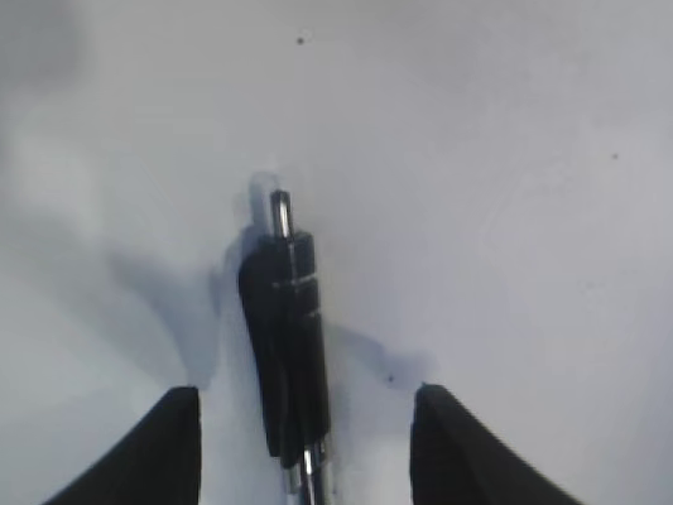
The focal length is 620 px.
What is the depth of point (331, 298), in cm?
13.1
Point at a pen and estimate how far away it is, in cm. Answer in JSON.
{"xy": [278, 288], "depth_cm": 12.1}
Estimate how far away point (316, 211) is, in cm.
12.7
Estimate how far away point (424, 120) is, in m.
0.123
